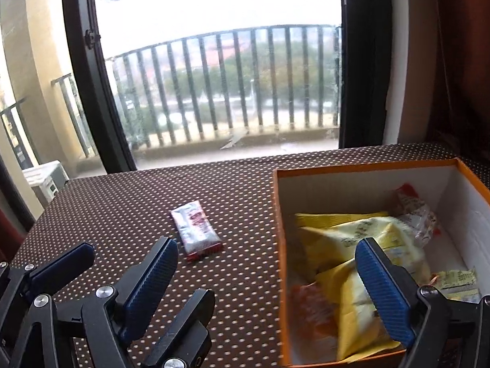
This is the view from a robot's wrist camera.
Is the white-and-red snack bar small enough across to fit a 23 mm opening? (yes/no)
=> no
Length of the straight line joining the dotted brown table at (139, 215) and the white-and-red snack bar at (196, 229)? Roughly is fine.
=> Roughly 141 mm.
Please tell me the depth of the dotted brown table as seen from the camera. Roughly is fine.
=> 423 mm.
